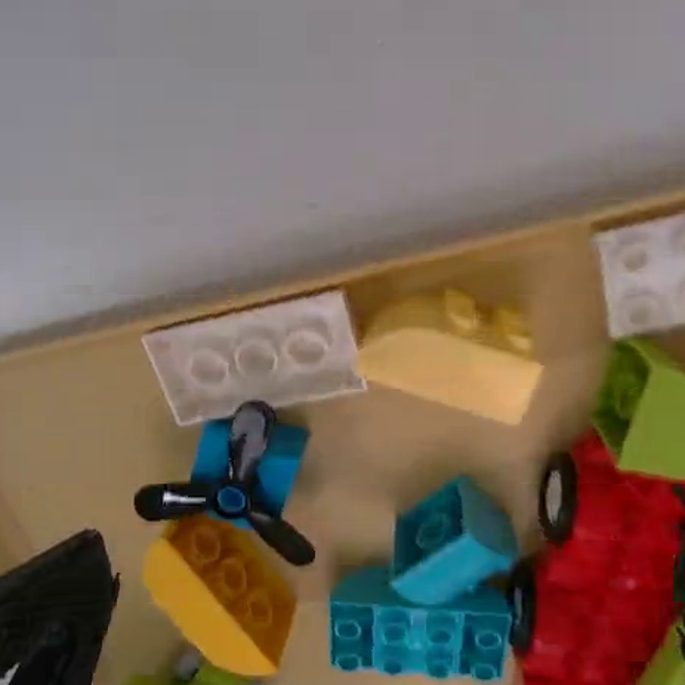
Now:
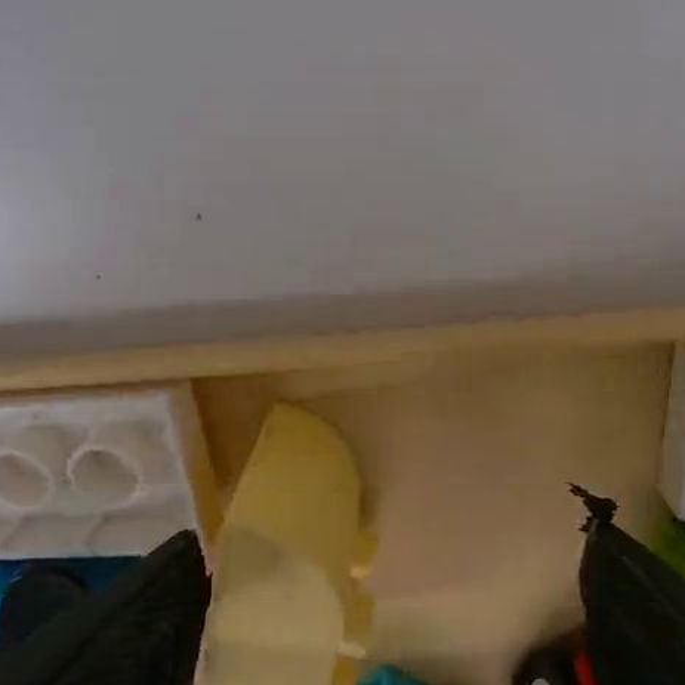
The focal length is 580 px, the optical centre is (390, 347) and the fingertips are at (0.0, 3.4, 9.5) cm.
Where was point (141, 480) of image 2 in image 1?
[327, 351]
